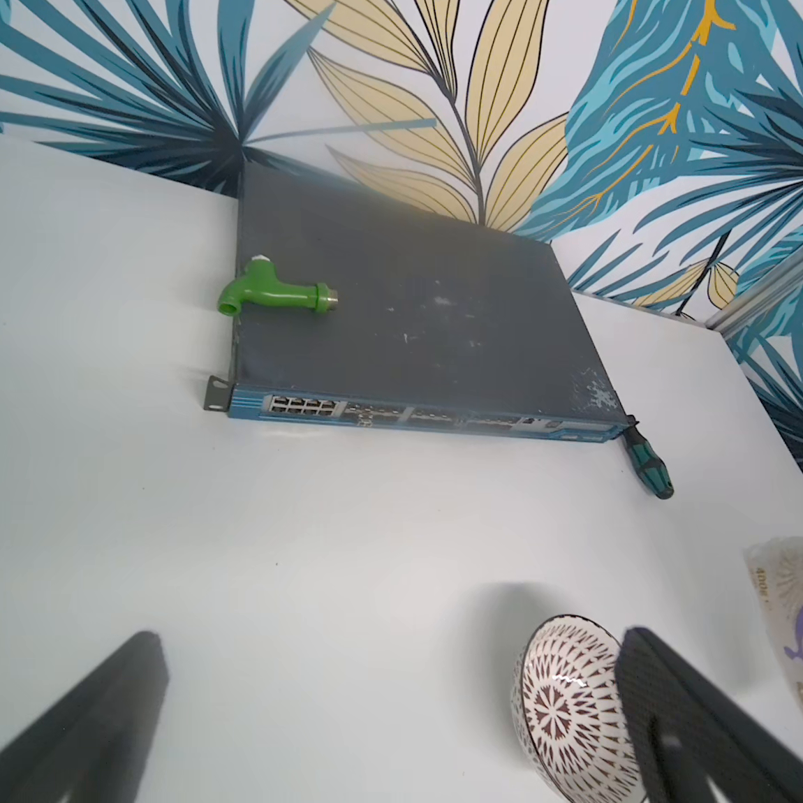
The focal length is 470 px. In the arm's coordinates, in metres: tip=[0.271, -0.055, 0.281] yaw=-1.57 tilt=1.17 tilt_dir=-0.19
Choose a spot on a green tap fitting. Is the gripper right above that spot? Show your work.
Green tap fitting: pixel (258, 286)
Spot straight below the gripper: (210, 729)
Gap right in the picture ≈ -0.035 m (measured in the arm's xy plane; from this camera angle, the point appears right of the landing spot)
Gap up in the picture ≈ 0.296 m
Picture right, in the arm's axes = (cos(yaw), sin(yaw)) = (cos(-1.57), sin(-1.57)) = (0.001, -1.000)
Picture up, in the arm's axes = (-sin(yaw), cos(yaw)) = (1.000, 0.001)
Move = gap right * picture right + gap up * picture up = -0.035 * (0.001, -1.000) + 0.296 * (1.000, 0.001) = (0.296, 0.035) m
Goal = tip + move = (0.271, -0.055) + (0.296, 0.035) = (0.567, -0.020) m
Length of the move = sqrt(0.296^2 + 0.035^2) = 0.298 m
Lined up (within 0.02 m)? 0.298 >= 0.02, so no
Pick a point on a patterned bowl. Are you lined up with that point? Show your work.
Patterned bowl: pixel (569, 723)
Spot straight below the gripper: (210, 729)
Gap right in the picture ≈ 0.265 m
Gap up in the picture ≈ 0.008 m
Picture right, in the arm's axes = (cos(yaw), sin(yaw)) = (cos(-1.57), sin(-1.57)) = (0.001, -1.000)
Picture up, in the arm's axes = (-sin(yaw), cos(yaw)) = (1.000, 0.001)
Move = gap right * picture right + gap up * picture up = 0.265 * (0.001, -1.000) + 0.008 * (1.000, 0.001) = (0.008, -0.265) m
Goal = tip + move = (0.271, -0.055) + (0.008, -0.265) = (0.279, -0.320) m
Length of the move = sqrt(0.008^2 + (-0.265)^2) = 0.265 m
Lined up (within 0.02 m)? 0.265 >= 0.02, so no
